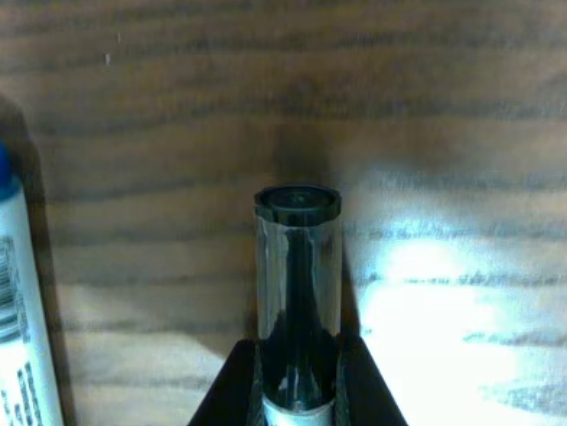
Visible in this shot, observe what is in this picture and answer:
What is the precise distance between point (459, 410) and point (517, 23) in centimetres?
7.9

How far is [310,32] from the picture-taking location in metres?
0.073

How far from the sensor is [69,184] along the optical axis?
0.086m

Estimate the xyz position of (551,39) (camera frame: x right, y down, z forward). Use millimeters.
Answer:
(42, -27, 72)

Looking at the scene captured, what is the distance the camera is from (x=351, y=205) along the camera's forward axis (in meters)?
0.085

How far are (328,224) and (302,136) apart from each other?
1.6cm

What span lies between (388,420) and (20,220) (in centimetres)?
6.6

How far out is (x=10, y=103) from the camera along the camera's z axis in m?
0.081

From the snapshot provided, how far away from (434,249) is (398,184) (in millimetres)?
15

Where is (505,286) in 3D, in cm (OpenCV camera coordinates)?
(4.3, 1.4, 8.9)

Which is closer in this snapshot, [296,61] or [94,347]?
[296,61]

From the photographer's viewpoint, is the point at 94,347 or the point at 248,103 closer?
the point at 248,103

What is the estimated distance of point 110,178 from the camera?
0.085 m

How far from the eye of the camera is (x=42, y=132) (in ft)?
0.269

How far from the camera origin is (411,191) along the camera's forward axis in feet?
0.273

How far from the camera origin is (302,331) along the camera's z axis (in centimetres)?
7.8

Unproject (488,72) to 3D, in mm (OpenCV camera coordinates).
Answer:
(33, -23, 74)

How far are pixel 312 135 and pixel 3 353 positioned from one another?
0.218ft

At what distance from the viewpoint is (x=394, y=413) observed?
0.066 metres

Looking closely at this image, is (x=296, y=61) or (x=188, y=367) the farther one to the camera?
(x=188, y=367)

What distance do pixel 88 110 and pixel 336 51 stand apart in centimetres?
4.3
